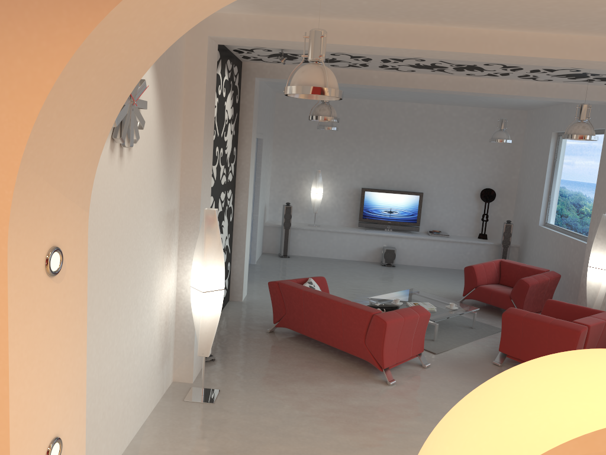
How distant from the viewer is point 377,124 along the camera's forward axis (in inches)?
458

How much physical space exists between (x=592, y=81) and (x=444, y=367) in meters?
4.19

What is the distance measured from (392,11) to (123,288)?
2.96m

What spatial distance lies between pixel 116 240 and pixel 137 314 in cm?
77

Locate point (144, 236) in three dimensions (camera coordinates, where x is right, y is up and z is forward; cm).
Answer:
(-123, -7, 406)

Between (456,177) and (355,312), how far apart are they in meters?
7.04

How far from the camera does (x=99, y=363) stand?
3.42 m

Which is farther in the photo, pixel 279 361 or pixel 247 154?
pixel 247 154

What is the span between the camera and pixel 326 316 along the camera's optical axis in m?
5.94

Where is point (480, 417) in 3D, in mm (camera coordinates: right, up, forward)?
(623, -664, 1838)

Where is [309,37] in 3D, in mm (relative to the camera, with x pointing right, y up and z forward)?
(39, 1191, 3286)

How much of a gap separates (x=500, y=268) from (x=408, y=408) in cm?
460

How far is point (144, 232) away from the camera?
406 cm

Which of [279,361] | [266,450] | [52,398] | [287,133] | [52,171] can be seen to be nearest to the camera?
[52,171]

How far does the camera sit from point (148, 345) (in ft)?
14.4

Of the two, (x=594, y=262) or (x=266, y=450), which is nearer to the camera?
(x=266, y=450)

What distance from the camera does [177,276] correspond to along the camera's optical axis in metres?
5.04

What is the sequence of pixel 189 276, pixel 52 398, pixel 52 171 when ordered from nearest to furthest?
pixel 52 171
pixel 52 398
pixel 189 276

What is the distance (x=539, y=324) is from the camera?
584 cm

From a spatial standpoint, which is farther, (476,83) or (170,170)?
(476,83)

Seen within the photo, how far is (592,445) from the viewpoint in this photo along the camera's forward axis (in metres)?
1.49

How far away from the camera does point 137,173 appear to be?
12.5ft

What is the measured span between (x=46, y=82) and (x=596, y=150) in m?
8.97
